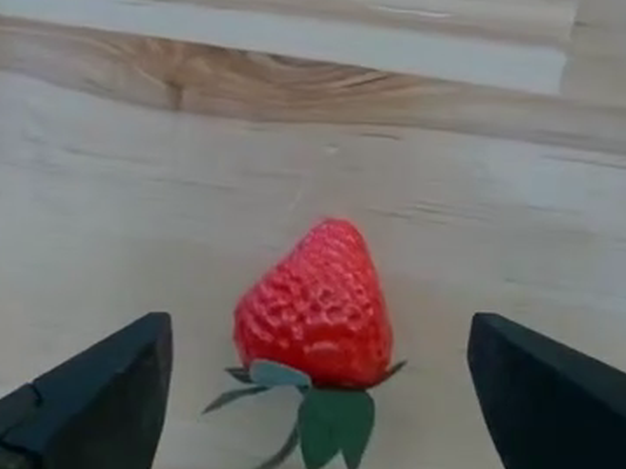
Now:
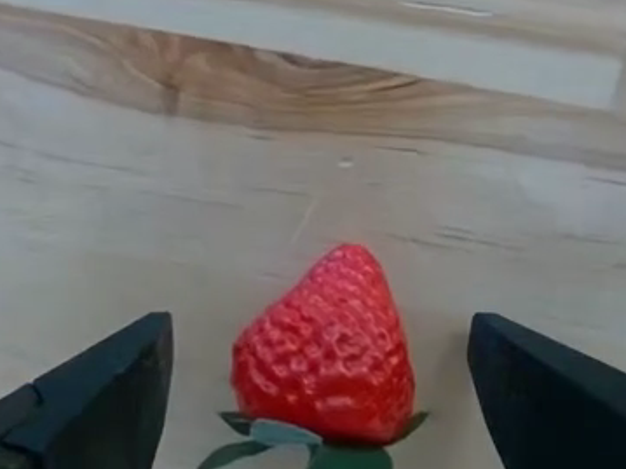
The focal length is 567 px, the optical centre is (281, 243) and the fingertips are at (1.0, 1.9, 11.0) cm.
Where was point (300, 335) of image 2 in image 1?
[290, 292]
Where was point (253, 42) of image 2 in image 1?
[246, 46]
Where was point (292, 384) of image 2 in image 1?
[283, 332]
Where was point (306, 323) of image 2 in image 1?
[294, 282]
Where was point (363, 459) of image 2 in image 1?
[347, 398]
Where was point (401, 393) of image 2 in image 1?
[379, 339]
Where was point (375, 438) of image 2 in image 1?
[357, 376]
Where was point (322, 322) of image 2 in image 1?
[309, 281]
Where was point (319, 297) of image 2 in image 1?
[306, 261]
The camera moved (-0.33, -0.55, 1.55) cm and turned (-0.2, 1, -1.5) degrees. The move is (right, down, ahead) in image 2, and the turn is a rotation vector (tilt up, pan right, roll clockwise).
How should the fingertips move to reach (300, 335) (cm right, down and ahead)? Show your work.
Match in image 1: (290, 292)
Lens distortion: small
With the camera's turn undone = (290, 292) rotated by (0.2, -1, 1.5) degrees = (279, 290)
Disparity in y = 290 - 335 = -45 px
Pixels from centre = 290 - 243 = 47 px
Depth = (focal length × move down - pixels from centre × move ahead) / disparity = (567 × (-0.55) - 47 × 1.55) / (-45) = (-311.85 - 72.85) / (-45) = -384.7 / (-45) = 8.5 cm
Right of the camera = (x - centre x) × depth / focal length = (300 - 281) × 8.5 / 567 = 0.3 cm
Down from the camera = (y - centre y) × depth / focal length = (335 - 243) × 8.5 / 567 = 1.4 cm
Offset = (right, down, depth) - fingertips = (0.3, 1.4, 8.5) - (1.0, 1.9, 11.0) = (-0.7, -0.5, -2.5) cm
If I closed now, would that point be between the fingertips? maybe
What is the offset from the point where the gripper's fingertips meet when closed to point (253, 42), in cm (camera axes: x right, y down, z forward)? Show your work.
Match in image 1: (246, 46)
Lens distortion: small, but the parallax is too slight for a reliable depth
Depth by eye ≈ 10.5 cm
Right of the camera = (x - centre x) × depth / focal length = (253 - 281) × 10.5 / 567 = -0.5 cm
Down from the camera = (y - centre y) × depth / focal length = (42 - 243) × 10.5 / 567 = -3.7 cm
Offset = (right, down, depth) - fingertips = (-0.5, -3.7, 10.5) - (1.0, 1.9, 11.0) = (-1.5, -5.6, -0.5) cm
If I closed now, would that point be between the fingertips? no
